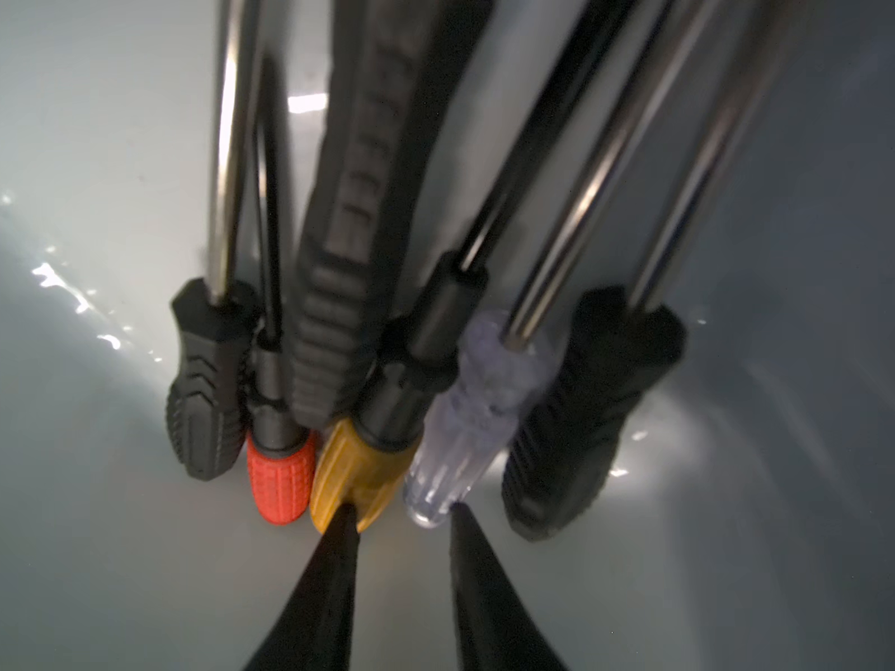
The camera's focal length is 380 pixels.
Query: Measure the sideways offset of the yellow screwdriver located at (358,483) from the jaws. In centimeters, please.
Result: 1.4 cm left
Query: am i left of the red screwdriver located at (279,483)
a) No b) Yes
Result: a)
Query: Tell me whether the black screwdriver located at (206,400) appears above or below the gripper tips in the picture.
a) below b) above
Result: b)
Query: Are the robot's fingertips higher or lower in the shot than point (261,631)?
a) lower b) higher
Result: b)
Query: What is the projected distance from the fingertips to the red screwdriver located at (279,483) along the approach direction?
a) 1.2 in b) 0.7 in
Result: b)
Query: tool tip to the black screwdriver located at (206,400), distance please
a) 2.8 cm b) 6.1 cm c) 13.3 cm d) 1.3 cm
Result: b)
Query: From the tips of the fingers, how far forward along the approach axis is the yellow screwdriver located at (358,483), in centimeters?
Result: 0.8 cm
